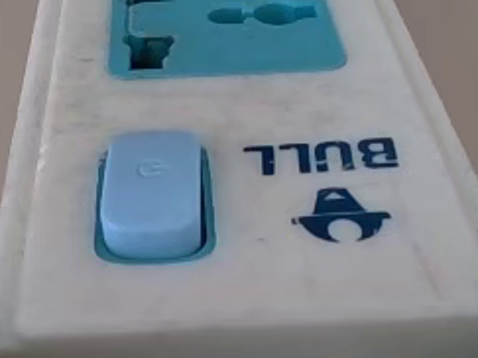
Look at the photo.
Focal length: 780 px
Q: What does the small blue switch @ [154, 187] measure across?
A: 0.011 metres.
